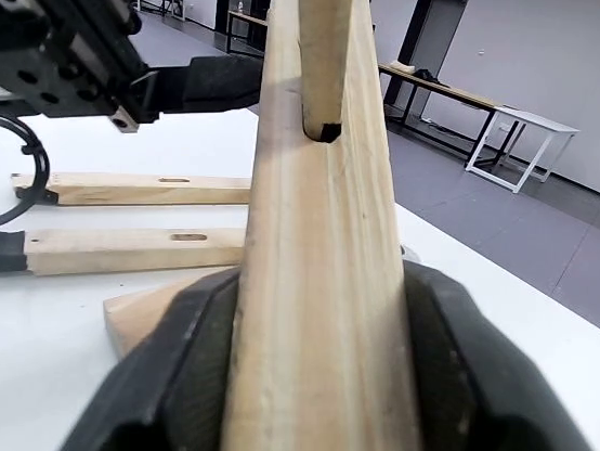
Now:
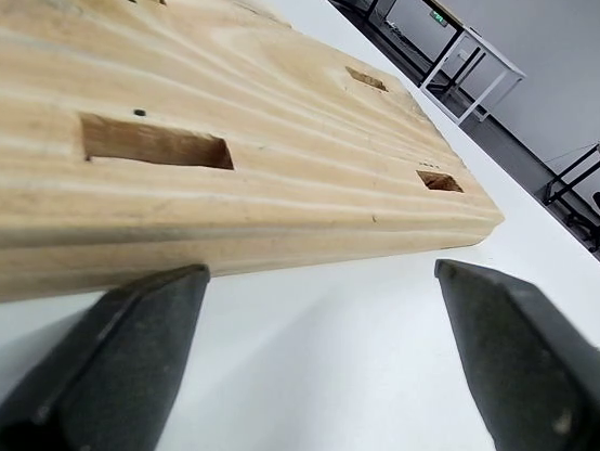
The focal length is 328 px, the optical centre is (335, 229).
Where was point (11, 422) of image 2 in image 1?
on the gripper
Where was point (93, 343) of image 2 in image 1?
on the gripper
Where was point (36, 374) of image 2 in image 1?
on the gripper
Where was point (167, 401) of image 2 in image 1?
on the gripper
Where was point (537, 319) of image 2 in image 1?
on the gripper
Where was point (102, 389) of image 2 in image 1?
on the gripper
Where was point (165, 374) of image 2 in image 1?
on the gripper
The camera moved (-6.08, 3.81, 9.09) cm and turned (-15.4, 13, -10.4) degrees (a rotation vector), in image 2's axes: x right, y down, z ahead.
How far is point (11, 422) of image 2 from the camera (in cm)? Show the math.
Match in image 1: it moves with the camera, so can't triangulate
Estimated depth ≈ 4.3 cm
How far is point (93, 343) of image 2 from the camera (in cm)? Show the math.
Match in image 1: it moves with the camera, so can't triangulate
Estimated depth ≈ 5.5 cm
